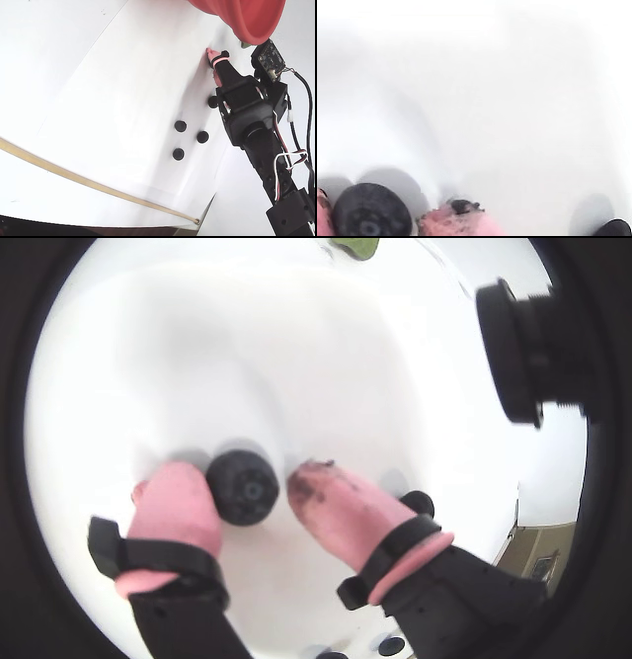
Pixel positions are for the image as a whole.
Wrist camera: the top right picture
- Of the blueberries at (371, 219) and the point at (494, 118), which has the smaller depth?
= blueberries at (371, 219)
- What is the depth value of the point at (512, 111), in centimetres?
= 13.3
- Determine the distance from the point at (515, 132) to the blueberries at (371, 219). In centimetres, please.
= 6.2
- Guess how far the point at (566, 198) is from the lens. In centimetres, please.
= 14.1
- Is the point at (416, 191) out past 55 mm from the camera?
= Yes.
